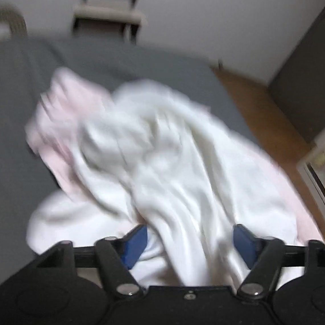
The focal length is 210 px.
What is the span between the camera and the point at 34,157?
0.190 meters

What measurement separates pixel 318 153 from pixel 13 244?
1.930 metres

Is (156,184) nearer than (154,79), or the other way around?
(156,184)

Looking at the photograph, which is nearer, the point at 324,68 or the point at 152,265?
the point at 152,265

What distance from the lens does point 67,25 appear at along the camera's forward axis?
4.007 ft

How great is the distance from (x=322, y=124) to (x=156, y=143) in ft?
7.371

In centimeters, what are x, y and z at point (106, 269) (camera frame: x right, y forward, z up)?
(-2.1, 6.6, -3.7)

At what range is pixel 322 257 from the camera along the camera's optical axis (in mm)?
63

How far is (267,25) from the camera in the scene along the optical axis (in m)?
1.694

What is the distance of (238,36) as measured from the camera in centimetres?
175.3

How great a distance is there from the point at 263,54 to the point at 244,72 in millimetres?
324

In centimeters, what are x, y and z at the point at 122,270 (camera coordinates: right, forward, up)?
(-1.5, 6.6, -3.7)

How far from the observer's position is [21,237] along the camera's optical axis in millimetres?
140

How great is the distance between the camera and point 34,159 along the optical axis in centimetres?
18.9

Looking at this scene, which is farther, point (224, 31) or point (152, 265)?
point (224, 31)

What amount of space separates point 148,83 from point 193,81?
0.112 m

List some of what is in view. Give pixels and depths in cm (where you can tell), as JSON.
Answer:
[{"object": "pink garment", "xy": [64, 115]}, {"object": "white garment", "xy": [176, 181], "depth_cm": 15.8}]

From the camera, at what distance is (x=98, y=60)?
0.345m
